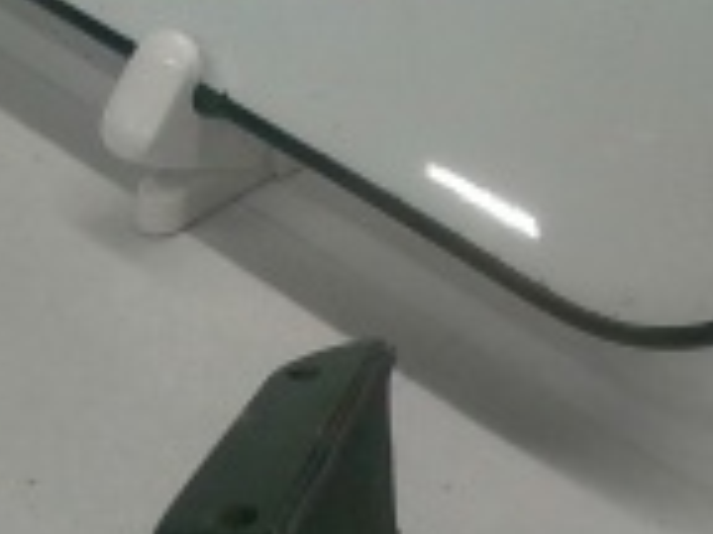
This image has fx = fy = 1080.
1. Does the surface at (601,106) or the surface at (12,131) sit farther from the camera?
surface at (12,131)
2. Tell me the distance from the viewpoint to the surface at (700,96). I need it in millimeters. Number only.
149
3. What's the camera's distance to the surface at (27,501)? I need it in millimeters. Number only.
167
